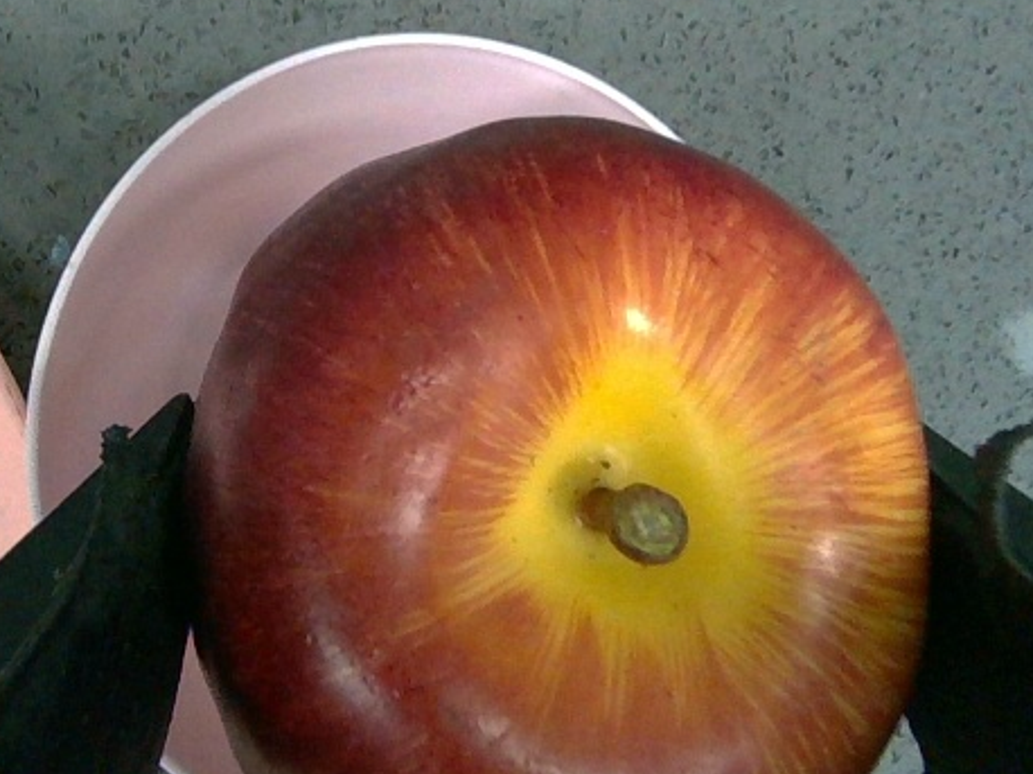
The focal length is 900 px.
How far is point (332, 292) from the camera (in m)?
0.076
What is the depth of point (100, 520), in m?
0.077
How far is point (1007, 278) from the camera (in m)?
0.225
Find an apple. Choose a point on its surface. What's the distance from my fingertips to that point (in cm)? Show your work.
Where the fingertips would meet: at (527, 429), depth ~ 10.2 cm
Apple: at (555, 490), depth ~ 7.3 cm
Ahead = object depth - fingertip depth = 7.3 - 10.2 = -2.9 cm
Right of the fingertips ~ -0.1 cm
Down from the fingertips ~ 0.0 cm
Total distance = sqrt(ahead**2 + right**2 + down**2) = sqrt((-2.9)**2 + (-0.1)**2 + 0.0**2) = 2.9 cm
